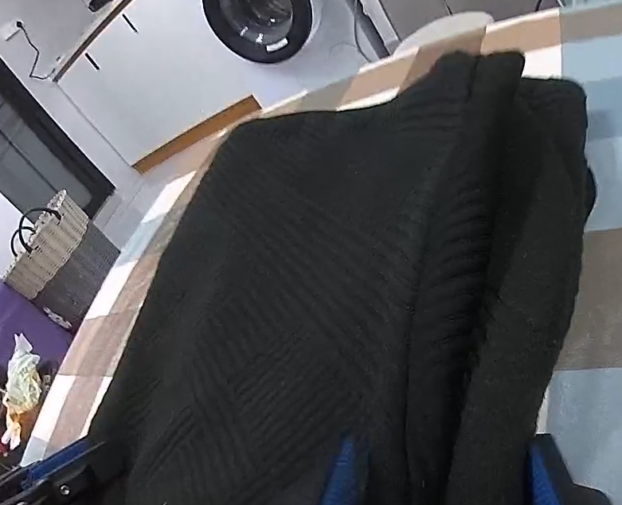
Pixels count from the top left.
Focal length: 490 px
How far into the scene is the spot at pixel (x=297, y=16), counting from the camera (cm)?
175.5 centimetres
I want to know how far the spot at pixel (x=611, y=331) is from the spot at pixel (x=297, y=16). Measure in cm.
188.1 centimetres
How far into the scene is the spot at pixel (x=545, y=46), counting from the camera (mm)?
317 millimetres
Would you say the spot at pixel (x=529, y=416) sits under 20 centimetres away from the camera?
yes
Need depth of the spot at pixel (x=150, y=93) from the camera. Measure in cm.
250.6 centimetres
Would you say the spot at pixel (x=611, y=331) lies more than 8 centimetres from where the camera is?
yes
